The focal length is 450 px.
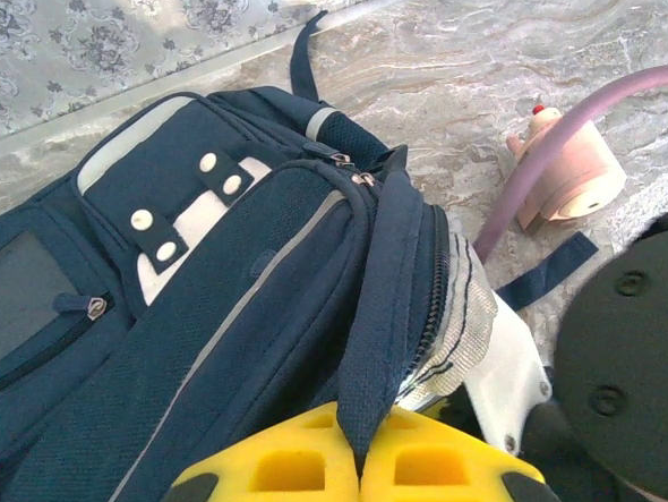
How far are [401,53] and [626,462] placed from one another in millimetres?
466

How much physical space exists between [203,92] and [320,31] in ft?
0.477

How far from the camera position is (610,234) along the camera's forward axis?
1.256 feet

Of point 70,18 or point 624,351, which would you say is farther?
point 70,18

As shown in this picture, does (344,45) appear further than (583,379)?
Yes

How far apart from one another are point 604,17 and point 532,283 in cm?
34.7

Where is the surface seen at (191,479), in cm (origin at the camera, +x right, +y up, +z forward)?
(-2.0, -3.2, 6.2)

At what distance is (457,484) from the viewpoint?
0.215ft

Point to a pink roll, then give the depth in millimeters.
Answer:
(566, 176), 317 millimeters

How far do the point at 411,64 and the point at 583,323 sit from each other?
42.4cm

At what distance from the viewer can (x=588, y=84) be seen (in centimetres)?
45.3

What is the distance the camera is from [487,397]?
0.160 meters

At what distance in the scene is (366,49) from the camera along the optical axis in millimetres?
476

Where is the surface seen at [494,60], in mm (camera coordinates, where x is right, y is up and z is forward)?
(170, 202, 467)

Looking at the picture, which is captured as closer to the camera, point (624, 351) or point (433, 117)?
point (624, 351)

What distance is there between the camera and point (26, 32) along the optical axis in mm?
386

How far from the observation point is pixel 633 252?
9.9 cm

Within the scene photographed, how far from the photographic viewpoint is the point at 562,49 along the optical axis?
0.473m
